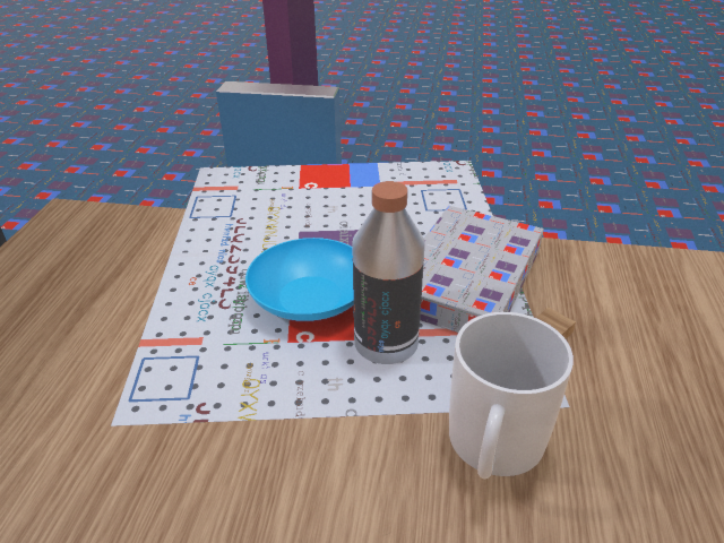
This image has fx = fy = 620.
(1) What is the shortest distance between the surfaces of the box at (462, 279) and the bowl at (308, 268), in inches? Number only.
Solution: 0.8
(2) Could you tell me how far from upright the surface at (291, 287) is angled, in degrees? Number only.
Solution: 88
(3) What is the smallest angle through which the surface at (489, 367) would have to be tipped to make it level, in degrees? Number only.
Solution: 88
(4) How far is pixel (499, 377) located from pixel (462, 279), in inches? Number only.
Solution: 5.3
